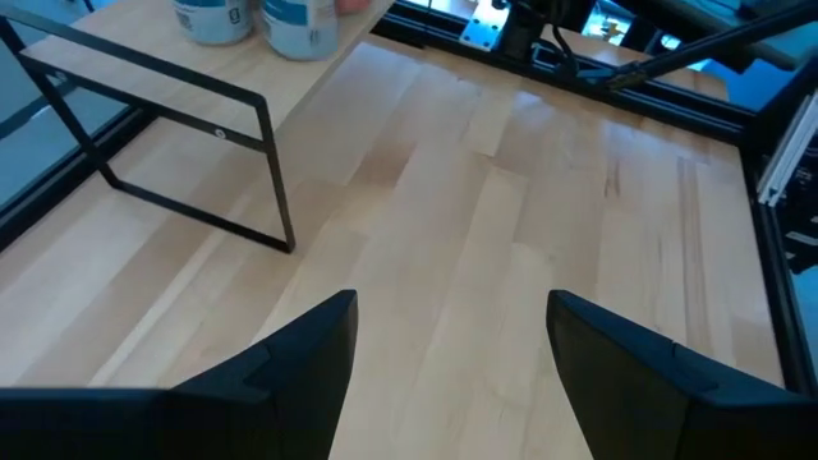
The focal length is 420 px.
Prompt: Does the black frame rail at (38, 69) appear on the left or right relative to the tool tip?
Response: Left.

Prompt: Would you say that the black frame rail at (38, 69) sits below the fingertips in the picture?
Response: No.

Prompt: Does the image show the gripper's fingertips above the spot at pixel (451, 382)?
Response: Yes.

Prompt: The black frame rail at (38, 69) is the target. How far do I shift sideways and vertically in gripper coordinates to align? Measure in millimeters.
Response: It's 285 millimeters to the left and 66 millimeters up in the gripper's frame.

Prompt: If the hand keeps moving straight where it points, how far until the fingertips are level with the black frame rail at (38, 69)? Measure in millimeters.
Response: Around 226 millimeters to go.

